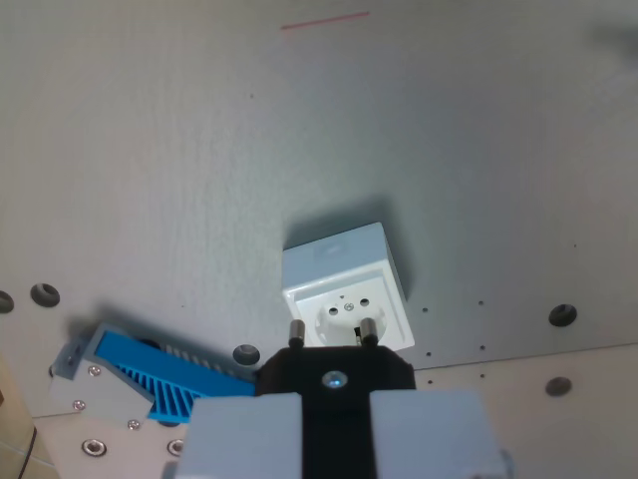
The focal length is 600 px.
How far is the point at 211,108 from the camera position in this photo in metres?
0.333

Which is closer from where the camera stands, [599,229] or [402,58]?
[402,58]

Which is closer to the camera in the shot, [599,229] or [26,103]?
[26,103]

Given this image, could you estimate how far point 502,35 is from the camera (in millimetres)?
317

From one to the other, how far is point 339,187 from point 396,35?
89 millimetres

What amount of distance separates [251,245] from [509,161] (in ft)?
0.526

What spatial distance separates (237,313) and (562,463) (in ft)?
0.924

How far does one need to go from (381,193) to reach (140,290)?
16.5 centimetres

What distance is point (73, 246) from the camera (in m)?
0.376

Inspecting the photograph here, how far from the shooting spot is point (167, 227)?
1.211 feet

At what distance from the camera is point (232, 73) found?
0.324 metres

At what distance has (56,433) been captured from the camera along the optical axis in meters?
0.456

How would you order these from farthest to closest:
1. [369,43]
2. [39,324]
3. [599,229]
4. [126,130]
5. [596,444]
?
1. [596,444]
2. [39,324]
3. [599,229]
4. [126,130]
5. [369,43]

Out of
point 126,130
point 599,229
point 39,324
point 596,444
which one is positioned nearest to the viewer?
point 126,130

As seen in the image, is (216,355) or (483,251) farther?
(216,355)

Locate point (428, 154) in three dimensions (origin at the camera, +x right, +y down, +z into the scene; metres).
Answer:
(0.062, -0.051, 0.348)

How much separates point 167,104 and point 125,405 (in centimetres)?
18.4

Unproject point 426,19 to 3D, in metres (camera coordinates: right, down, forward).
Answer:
(0.054, -0.114, 0.312)

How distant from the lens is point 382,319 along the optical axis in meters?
0.357

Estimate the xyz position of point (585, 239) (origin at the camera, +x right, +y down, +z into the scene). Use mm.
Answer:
(164, -3, 378)

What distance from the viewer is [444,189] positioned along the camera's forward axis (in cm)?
35.9

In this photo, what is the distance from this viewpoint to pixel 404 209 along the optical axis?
0.365 meters

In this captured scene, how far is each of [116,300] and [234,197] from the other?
0.359 feet
